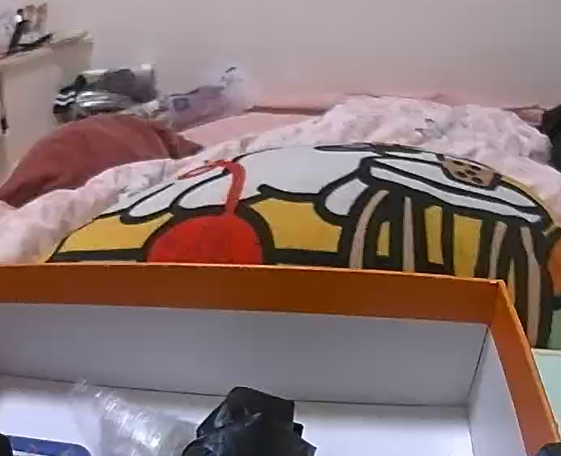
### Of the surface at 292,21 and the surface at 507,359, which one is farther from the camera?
the surface at 292,21

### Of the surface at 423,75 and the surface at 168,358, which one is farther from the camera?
the surface at 423,75

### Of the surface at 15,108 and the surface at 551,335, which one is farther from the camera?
the surface at 15,108

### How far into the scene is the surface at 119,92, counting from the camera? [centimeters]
143 centimeters

